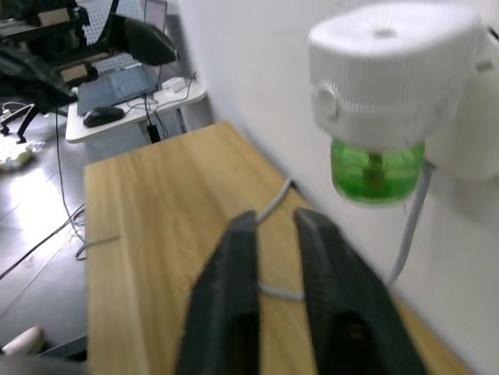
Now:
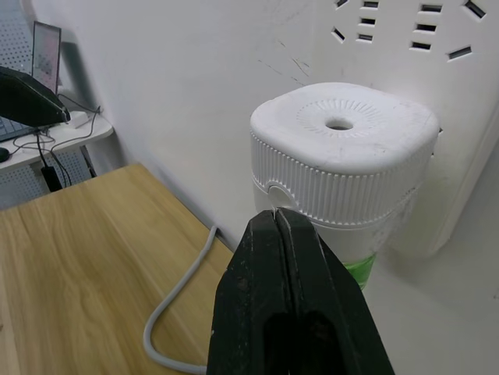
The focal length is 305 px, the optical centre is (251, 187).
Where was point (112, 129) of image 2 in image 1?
[205, 92]
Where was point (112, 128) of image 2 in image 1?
[205, 92]
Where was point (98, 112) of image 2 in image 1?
[194, 79]
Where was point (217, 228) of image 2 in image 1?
[293, 180]
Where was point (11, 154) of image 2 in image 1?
[125, 113]
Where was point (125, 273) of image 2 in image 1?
[209, 208]
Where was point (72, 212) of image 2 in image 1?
[170, 158]
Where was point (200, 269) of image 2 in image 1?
[274, 212]
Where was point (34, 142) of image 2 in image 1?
[142, 103]
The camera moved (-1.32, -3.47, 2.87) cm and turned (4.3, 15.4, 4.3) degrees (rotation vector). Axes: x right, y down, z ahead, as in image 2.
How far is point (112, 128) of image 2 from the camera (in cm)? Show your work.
Same point in image 1: (205, 92)
Lens distortion: small
Corrected for the turn = (205, 92) rotated by (-4.3, -15.4, -4.3) degrees = (110, 117)
Parallax in y = 117 − 128 = -11 px
Pixels from centre = 117 − 187 = -70 px
Depth = (focal length × move down − pixels from centre × move ahead) ÷ parallax = (305 × (-3.47) − (-70) × 2.87) ÷ (-11) = (-1058.35 − (-200.9)) ÷ (-11) = -857.45 ÷ (-11) = 78.0 cm
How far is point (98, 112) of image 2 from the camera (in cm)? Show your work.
Same point in image 1: (194, 79)
Lens distortion: small
Corrected for the turn = (194, 79) rotated by (-4.3, -15.4, -4.3) degrees = (97, 103)
Parallax in y = 103 − 112 = -9 px, too small to triangulate
Depth ≈ 83.8 cm
